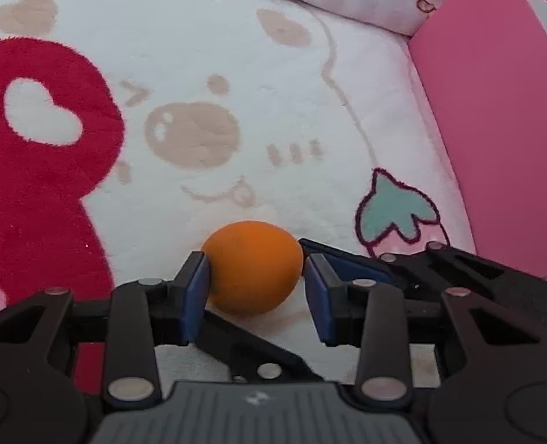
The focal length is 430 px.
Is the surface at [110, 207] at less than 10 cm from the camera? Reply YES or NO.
NO.

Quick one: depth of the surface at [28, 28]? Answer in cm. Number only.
17.4

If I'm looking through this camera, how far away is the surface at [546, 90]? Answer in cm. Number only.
20.3

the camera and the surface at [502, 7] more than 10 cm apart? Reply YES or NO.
YES.

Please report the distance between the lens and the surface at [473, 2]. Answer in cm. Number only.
24.0

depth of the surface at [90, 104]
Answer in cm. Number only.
18.1

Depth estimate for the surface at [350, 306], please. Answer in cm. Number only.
11.2

